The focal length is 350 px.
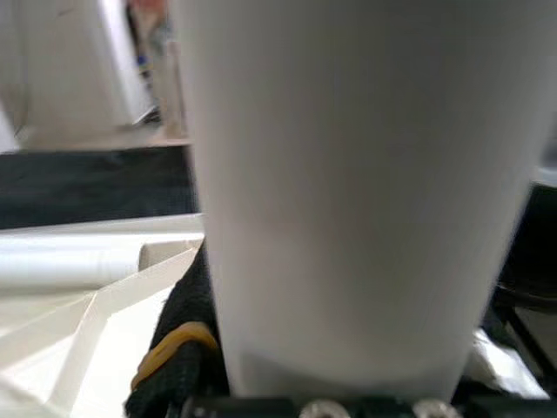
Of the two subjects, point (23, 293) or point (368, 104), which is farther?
point (23, 293)

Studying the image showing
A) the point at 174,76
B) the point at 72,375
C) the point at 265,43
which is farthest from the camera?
the point at 174,76

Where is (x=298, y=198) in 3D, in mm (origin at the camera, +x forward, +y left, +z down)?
(51, -3, -1)

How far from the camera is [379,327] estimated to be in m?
0.060

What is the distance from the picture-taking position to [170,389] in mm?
65

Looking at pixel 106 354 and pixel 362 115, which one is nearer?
pixel 362 115

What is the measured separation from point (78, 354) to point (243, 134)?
0.979ft

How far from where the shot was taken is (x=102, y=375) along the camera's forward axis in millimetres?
261

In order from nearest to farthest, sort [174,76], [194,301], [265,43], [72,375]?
[265,43] < [194,301] < [72,375] < [174,76]

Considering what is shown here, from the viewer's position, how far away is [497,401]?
6.1 cm

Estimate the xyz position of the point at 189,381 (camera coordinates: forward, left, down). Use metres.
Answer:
(0.066, 0.017, 0.034)

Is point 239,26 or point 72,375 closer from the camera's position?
point 239,26

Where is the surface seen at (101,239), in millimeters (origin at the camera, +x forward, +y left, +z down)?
(362, 184, 37)

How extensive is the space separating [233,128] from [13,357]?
32.9 cm

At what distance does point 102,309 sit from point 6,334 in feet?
0.232

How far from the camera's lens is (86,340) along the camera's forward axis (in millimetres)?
285

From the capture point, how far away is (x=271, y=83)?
1.75 inches

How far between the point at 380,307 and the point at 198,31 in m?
0.050

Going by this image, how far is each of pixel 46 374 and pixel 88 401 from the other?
1.82 inches

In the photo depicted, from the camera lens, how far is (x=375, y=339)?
0.062 metres

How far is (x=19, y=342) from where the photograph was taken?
0.924ft

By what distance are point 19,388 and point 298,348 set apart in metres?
0.286

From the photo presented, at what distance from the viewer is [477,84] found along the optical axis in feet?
0.140
